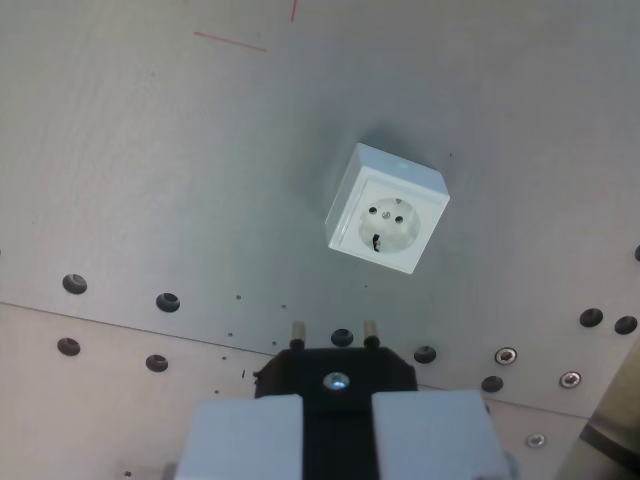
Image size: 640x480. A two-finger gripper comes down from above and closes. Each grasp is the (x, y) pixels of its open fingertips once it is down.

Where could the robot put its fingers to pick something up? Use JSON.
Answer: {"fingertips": [[327, 186], [438, 225]]}

